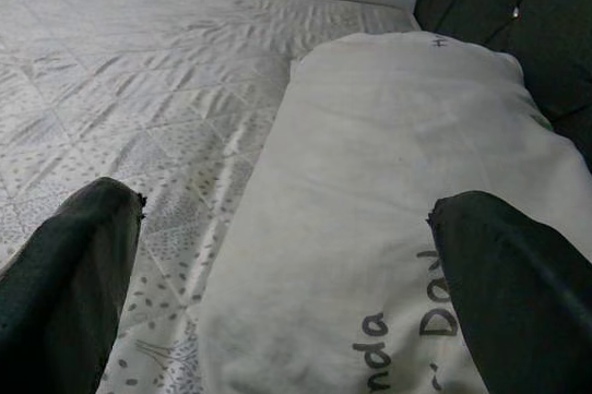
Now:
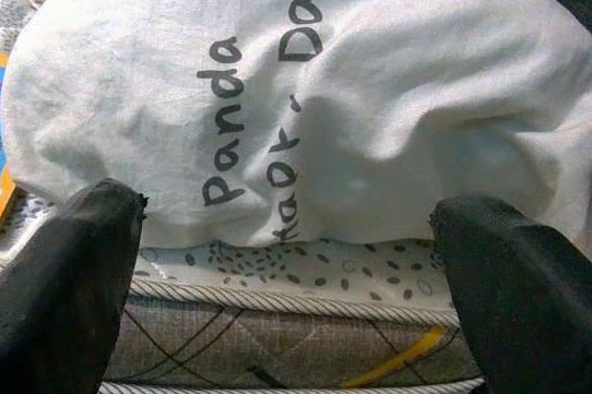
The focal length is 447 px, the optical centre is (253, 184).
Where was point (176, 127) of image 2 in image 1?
[335, 386]
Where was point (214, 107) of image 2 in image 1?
[366, 375]
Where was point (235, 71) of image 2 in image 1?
[383, 345]
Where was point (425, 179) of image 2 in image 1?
out of view
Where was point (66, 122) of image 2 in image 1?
[248, 365]
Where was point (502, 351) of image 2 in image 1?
on the gripper
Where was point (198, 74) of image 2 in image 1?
[353, 346]
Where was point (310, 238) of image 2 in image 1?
out of view
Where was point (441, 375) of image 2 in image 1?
out of view
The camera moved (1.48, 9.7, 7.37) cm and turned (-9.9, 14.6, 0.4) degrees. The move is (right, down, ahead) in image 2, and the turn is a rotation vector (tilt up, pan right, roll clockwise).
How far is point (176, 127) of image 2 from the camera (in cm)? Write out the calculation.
Match in image 1: (335, 386)
Lens distortion: small
With the camera's turn undone = (335, 386) rotated by (9.9, -14.6, -0.4) degrees = (220, 296)
Parallax in y = 296 - 127 = 169 px
Pixels from centre = 296 - 184 = 112 px
Depth = (focal length * move down - pixels from centre * move ahead) / parallax = (447 * 9.7 - 112 * 7.37) / 169 = (4335.9 - 825.44) / 169 = 3510.46 / 169 = 20.8 cm
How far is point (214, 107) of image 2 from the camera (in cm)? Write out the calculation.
Match in image 1: (366, 375)
Lens distortion: small
With the camera's turn undone = (366, 375) rotated by (9.9, -14.6, -0.4) degrees = (248, 284)
Parallax in y = 284 - 107 = 177 px
Pixels from centre = 284 - 184 = 100 px
Depth = (focal length * move down - pixels from centre * move ahead) / parallax = (447 * 9.7 - 100 * 7.37) / 177 = (4335.9 - 737) / 177 = 3598.9 / 177 = 20.3 cm
